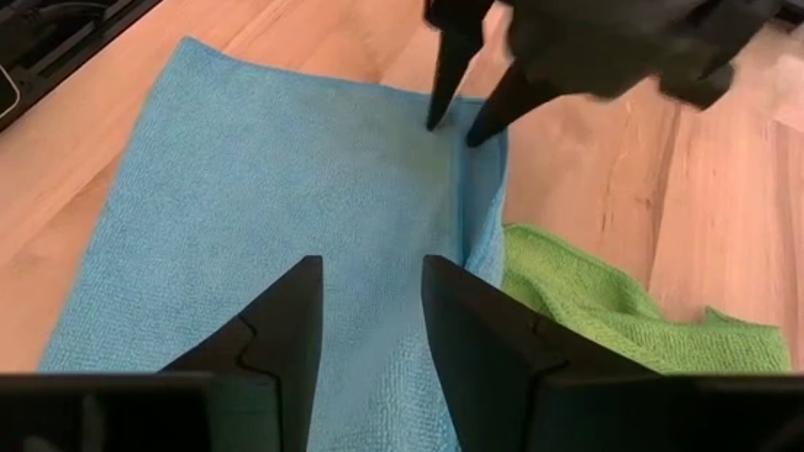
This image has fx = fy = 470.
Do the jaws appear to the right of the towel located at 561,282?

No

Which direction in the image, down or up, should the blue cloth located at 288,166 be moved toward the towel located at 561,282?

Down

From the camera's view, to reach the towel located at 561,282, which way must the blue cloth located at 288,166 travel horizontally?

Right

